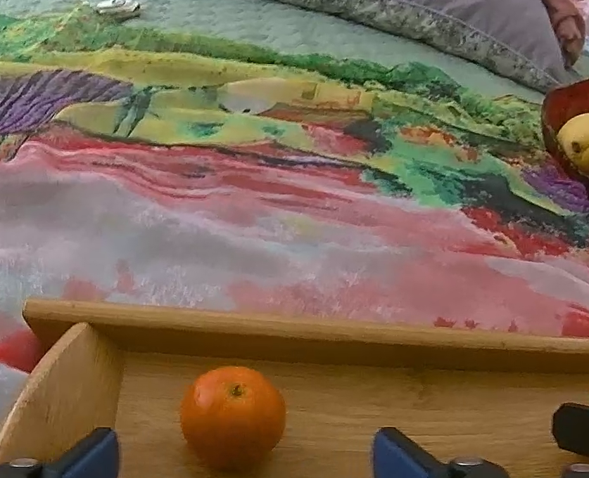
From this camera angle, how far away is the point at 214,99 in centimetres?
39.8

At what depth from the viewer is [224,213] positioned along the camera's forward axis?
292 mm

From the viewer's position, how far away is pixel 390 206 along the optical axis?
1.091 ft

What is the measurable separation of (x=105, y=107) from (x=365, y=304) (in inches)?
9.24

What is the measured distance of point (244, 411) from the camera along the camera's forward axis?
16.0cm

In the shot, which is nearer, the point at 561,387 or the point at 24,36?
the point at 561,387

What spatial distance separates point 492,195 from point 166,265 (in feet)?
0.829

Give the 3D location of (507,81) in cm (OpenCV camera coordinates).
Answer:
(30.0, -22.7, 67.6)

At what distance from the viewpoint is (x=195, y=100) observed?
392 millimetres

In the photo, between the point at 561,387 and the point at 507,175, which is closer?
the point at 561,387

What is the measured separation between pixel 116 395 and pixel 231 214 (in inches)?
5.33

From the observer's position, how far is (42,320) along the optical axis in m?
0.186

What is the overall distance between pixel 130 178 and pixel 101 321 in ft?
0.407

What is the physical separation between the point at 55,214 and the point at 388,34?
0.603 m

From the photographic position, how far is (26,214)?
0.251 meters

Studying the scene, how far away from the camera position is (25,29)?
1.732ft

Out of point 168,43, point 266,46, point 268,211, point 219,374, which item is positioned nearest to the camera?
point 219,374

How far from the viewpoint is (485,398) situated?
21.6cm

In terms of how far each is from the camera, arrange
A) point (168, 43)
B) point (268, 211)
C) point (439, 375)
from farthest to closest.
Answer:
1. point (168, 43)
2. point (268, 211)
3. point (439, 375)

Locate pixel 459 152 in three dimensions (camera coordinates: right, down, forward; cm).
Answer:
(13.4, -7.3, 40.9)

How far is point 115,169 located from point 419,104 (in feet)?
0.997

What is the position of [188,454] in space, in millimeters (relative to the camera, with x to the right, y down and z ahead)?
(-37, 76, 171)

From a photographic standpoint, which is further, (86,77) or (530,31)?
(530,31)
